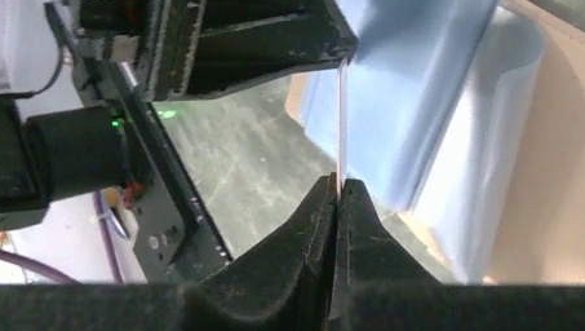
Operator: Answer this for the image: the surface at x=200, y=239 closer to the camera than the surface at x=307, y=20? Reply YES or NO.
Robot: NO.
Operator: Tell me the depth offset from the surface at x=115, y=27 to the surface at x=162, y=133. Answer in mm.
Robot: 248 mm.
Operator: distance from camera to the surface at x=484, y=248? Answer in mm.
Robot: 200 mm.
Operator: Tell me how far into the scene the surface at x=49, y=13 sits, measured from the camera. Answer in mm.
Robot: 511 mm.
Operator: Distance of the surface at x=388, y=80 from the lens? Answer in mm.
Robot: 211 mm.
